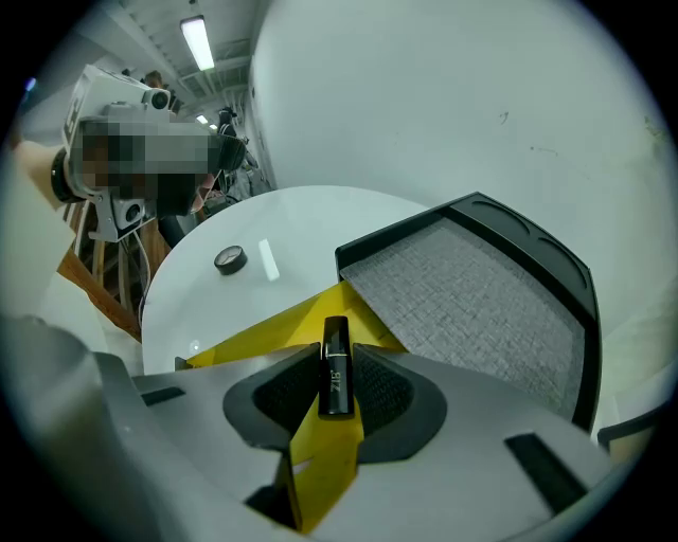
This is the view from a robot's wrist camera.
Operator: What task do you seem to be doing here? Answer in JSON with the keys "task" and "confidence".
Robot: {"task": "picking up or moving a small black tube at a white table, perhaps to or from the grey-lined tray", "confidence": "medium"}
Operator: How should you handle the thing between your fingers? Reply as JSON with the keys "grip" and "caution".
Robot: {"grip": "hold it gently but firmly around its sides", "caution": "avoid squeezing too hard or letting it slip out"}
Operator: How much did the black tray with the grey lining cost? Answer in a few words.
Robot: Can't tell from the photo.
Operator: How far into the scene is the point at (211, 180), counting from the camera, in inches? Roughly is fine. Answer in JSON.
Robot: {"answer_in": 4}
